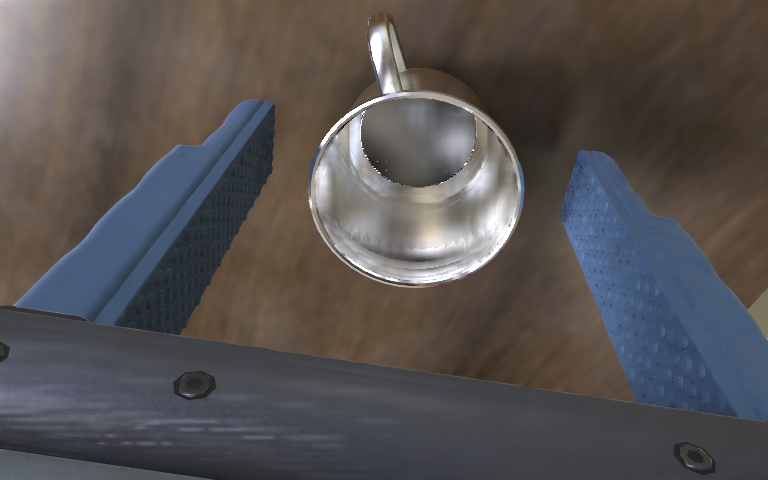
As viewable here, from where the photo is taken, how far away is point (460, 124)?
0.225 meters

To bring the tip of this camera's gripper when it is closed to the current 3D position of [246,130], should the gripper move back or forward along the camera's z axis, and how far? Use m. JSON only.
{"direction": "back", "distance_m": 0.031}

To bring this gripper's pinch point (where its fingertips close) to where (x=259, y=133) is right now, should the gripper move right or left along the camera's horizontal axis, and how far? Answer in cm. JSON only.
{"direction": "left", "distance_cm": 4.8}

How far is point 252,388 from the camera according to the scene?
73 mm

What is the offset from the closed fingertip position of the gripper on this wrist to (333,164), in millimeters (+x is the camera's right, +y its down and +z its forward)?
(-28, 2, -5)

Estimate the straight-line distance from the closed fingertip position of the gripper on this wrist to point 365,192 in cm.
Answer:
2.8

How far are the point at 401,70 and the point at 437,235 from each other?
2.18 inches

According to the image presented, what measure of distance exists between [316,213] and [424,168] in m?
0.063

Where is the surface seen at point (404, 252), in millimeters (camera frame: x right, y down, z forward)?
(7, 4, 206)

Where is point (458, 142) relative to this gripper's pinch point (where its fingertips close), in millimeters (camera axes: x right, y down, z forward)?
(15, -9, 22)

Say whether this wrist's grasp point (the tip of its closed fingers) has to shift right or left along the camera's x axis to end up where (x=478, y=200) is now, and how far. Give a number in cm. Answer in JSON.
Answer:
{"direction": "right", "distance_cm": 2.0}

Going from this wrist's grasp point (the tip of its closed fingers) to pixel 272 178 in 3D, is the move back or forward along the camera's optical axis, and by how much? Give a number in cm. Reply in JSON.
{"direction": "forward", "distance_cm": 3.5}

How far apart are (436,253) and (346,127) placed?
0.053 m

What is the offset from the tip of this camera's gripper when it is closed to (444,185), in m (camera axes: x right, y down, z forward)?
(0.010, 0.006, 0.028)

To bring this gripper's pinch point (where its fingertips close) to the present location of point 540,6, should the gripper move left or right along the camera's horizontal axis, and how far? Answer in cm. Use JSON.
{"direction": "right", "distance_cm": 3.9}

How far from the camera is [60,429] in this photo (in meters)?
0.065

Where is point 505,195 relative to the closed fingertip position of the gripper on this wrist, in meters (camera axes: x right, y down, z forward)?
(0.024, 0.013, -0.017)

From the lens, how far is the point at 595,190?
17.8cm

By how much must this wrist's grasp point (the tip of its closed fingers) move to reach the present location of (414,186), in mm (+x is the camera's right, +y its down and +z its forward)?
(-1, 6, 31)

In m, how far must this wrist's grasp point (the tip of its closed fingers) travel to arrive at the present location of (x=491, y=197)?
0.026
